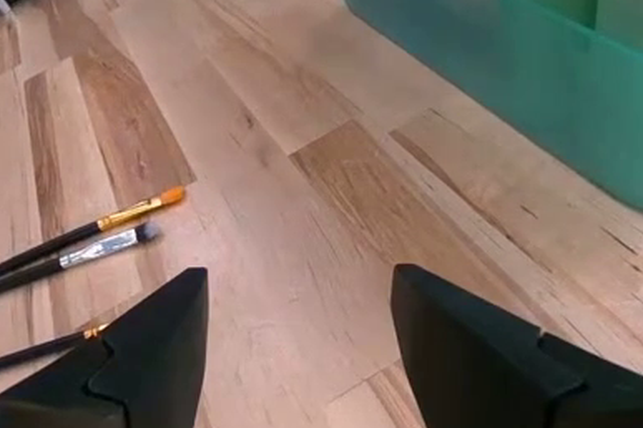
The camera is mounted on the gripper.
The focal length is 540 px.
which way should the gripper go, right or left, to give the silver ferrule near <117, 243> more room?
Right.
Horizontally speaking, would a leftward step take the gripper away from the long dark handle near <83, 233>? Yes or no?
No.
